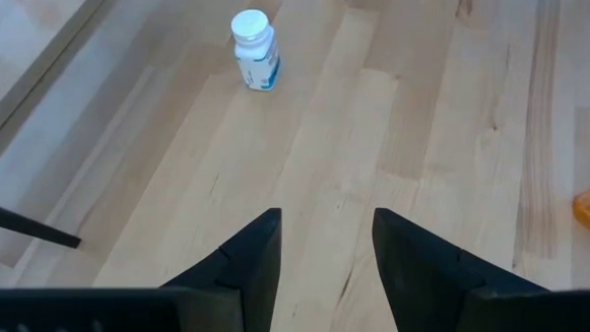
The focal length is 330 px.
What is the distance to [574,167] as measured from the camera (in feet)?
1.071

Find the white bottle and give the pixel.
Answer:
[255,49]

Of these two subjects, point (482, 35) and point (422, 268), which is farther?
point (482, 35)

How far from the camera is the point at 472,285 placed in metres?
0.060

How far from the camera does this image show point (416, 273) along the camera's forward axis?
7.2 cm

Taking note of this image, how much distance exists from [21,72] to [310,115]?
268 millimetres

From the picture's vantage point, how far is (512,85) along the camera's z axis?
0.375 meters

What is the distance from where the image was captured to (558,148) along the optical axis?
1.105 ft

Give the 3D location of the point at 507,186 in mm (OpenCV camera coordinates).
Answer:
(213, 20, 326)

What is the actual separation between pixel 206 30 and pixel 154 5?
0.111 m

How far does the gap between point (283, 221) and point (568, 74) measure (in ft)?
1.202

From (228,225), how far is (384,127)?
0.661 feet

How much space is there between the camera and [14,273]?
1.125 feet

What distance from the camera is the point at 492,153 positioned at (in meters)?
0.342

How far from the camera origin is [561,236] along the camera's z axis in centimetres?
30.0

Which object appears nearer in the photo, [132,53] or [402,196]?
[402,196]

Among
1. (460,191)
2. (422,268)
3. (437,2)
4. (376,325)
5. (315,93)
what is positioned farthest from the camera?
(437,2)

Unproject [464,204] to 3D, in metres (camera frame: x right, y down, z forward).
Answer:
(0.168, 0.038, 0.322)
